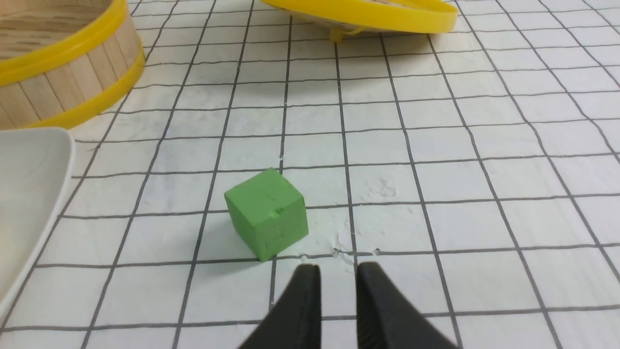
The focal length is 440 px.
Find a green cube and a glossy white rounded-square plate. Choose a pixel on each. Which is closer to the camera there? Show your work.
Green cube: pixel (265, 204), depth ≈ 24.6 cm
Glossy white rounded-square plate: pixel (37, 149), depth ≈ 32.0 cm
Comparison: 24.6 < 32.0
Answer: green cube
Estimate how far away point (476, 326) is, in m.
0.226
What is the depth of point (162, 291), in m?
0.250
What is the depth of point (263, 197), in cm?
25.0
